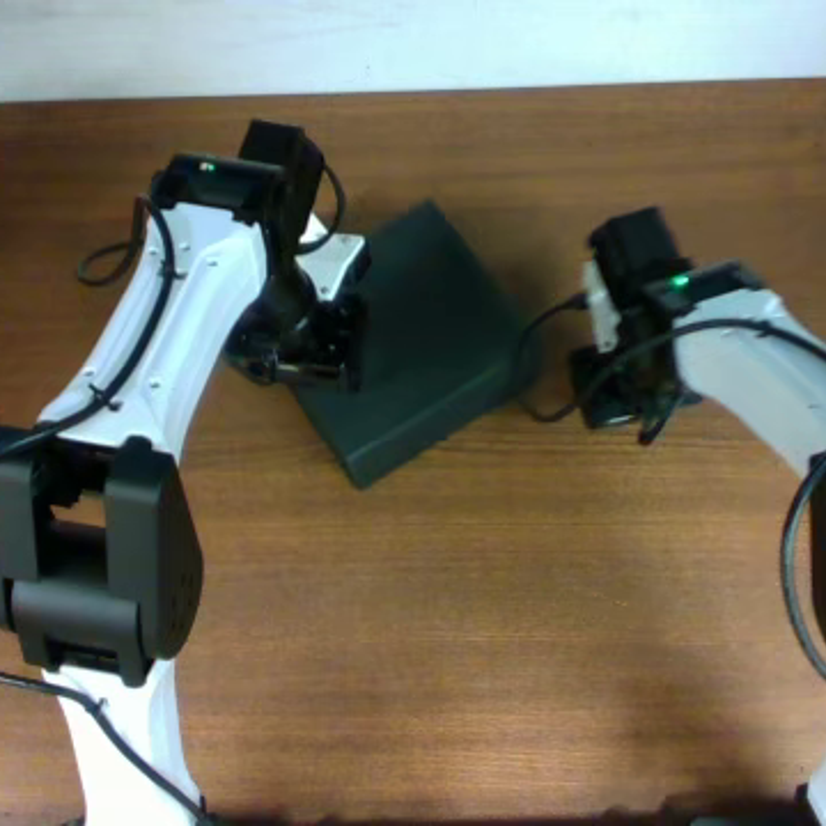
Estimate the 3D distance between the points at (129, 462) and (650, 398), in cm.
44.8
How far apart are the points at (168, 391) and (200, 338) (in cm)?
4.9
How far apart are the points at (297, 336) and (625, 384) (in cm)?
25.6
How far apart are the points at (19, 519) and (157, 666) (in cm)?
11.8
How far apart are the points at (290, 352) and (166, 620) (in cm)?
29.1
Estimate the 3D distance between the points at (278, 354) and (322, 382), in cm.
4.0
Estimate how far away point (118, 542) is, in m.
0.497
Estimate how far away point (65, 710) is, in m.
0.578
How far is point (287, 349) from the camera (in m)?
0.768
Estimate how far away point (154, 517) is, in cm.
48.8
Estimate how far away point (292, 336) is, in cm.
75.5
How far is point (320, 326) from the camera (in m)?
0.773
